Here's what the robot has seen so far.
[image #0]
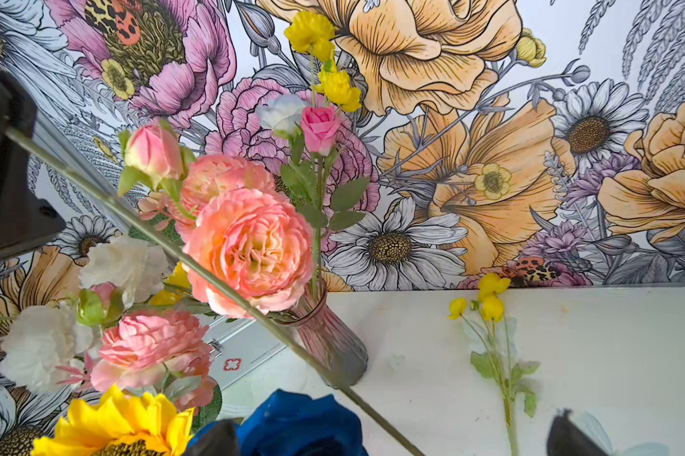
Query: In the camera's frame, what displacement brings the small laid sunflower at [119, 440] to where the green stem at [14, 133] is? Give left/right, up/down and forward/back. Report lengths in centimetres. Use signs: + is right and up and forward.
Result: -1.5, +13.9, -3.3
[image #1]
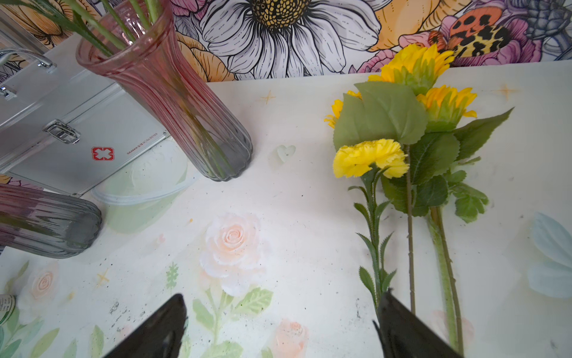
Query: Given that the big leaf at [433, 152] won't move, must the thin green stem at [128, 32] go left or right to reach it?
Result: right
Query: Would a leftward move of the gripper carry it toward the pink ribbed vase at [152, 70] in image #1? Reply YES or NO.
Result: YES
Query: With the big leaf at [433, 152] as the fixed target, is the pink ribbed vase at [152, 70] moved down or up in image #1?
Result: down
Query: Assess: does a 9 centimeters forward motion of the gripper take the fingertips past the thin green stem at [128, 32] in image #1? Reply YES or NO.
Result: NO
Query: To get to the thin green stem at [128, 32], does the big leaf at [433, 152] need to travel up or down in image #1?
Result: up
